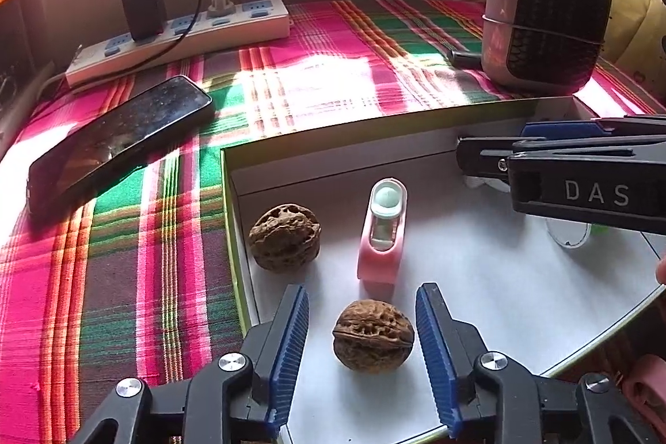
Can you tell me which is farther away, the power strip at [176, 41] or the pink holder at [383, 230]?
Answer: The power strip
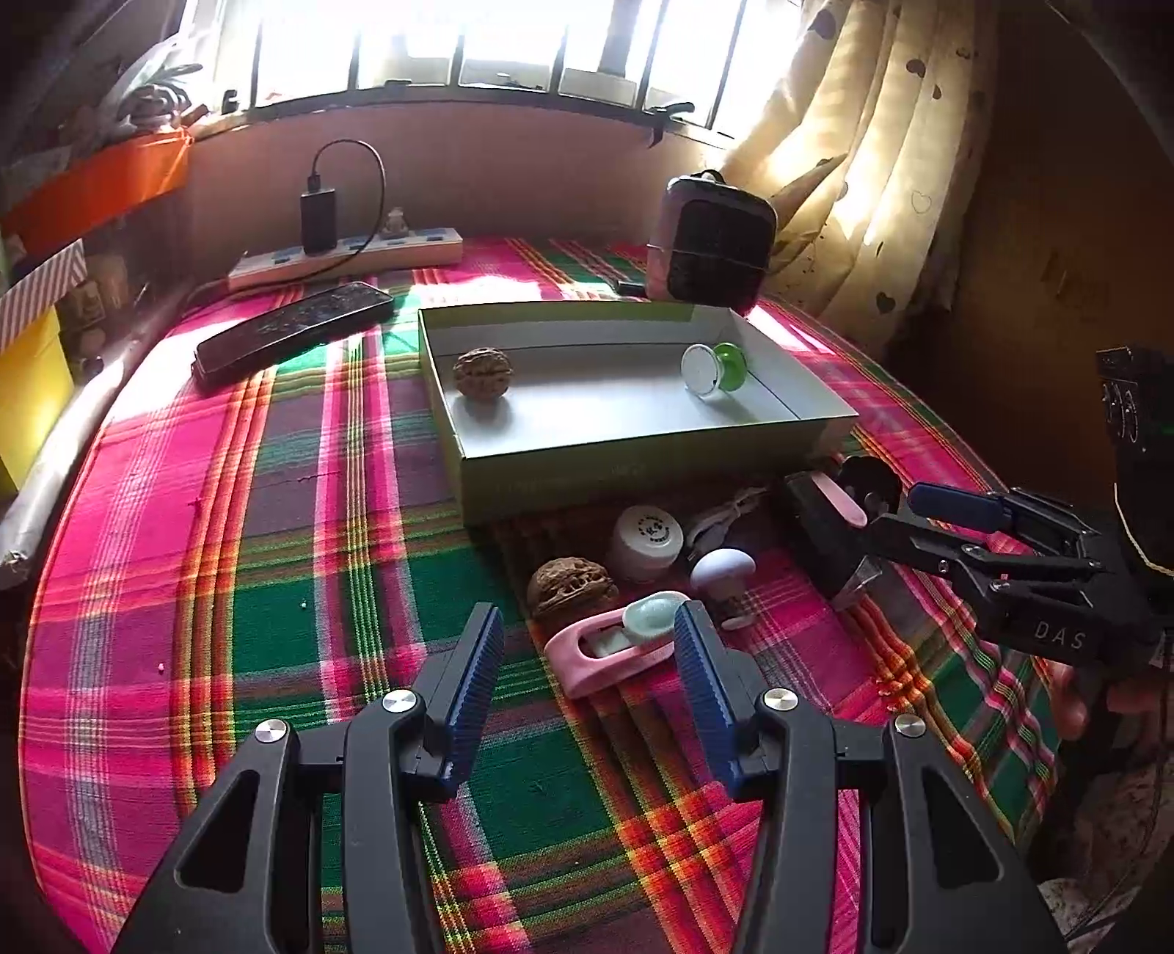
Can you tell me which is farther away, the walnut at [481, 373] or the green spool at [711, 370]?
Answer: The green spool
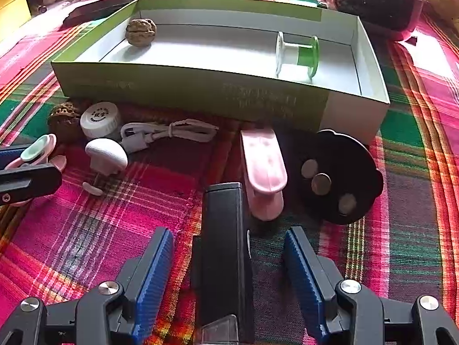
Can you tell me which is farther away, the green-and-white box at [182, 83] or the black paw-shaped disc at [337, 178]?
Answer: The green-and-white box
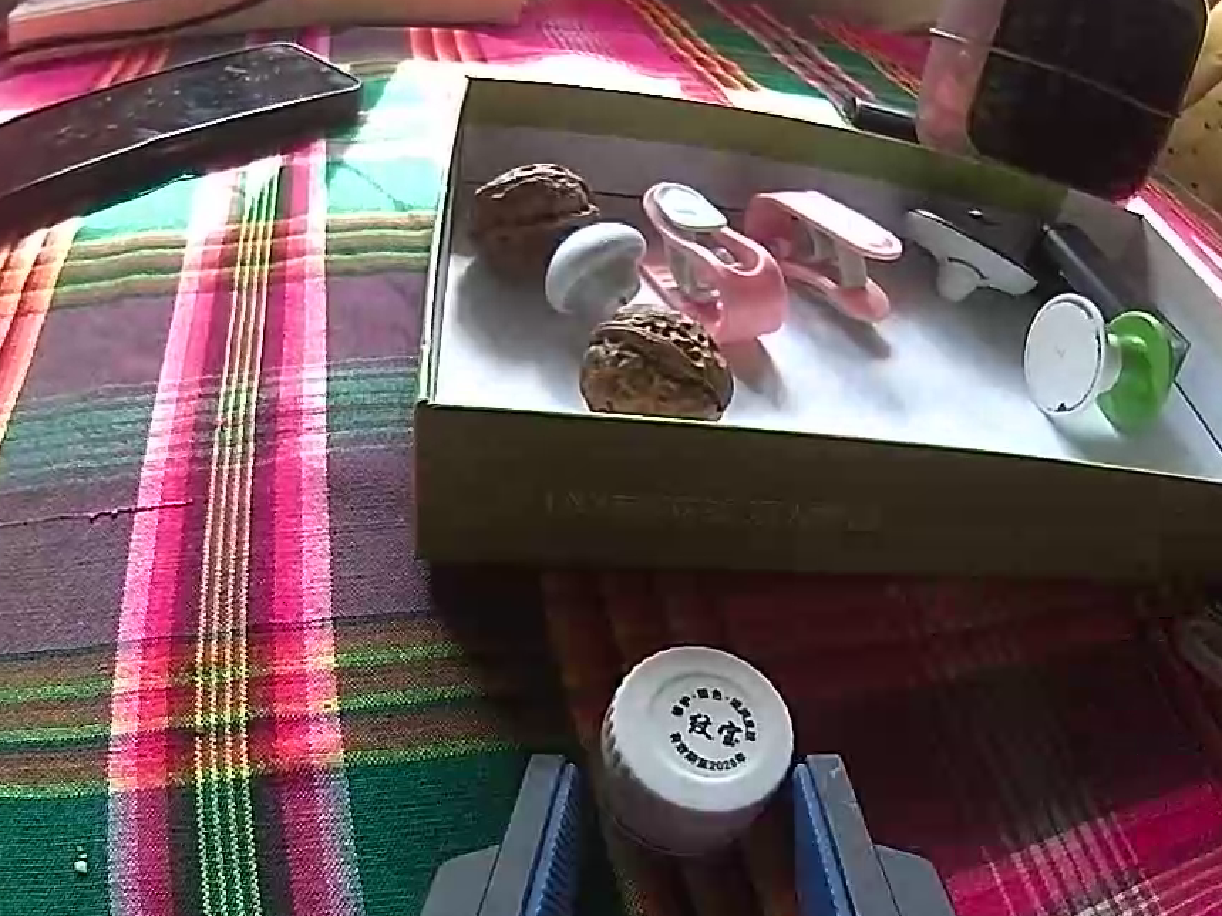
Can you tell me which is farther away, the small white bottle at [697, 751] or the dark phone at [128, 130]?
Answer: The dark phone
